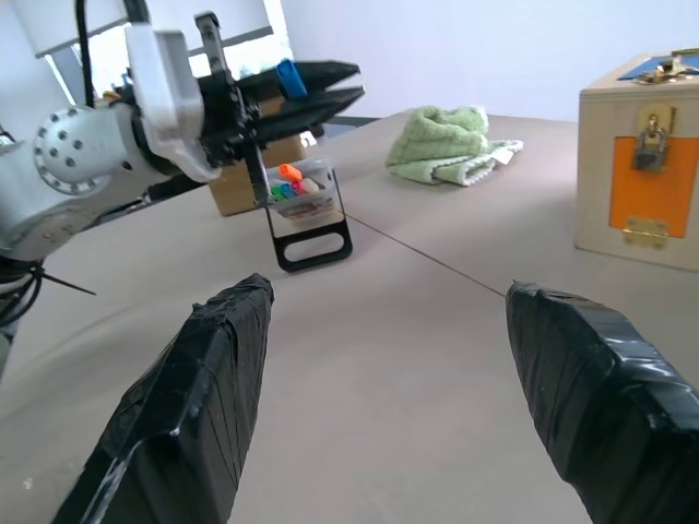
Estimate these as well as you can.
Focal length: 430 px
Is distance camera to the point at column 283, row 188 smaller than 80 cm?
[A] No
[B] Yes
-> B
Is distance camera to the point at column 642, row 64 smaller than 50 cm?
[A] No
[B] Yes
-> B
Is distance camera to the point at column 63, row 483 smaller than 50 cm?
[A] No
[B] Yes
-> B
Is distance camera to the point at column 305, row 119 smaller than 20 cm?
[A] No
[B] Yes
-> A
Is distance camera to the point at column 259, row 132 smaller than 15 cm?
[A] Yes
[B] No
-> B
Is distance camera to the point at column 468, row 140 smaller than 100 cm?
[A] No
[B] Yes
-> B
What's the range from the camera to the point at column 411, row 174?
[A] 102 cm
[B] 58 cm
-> B
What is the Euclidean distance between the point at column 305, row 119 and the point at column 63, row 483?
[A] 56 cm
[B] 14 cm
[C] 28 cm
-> C
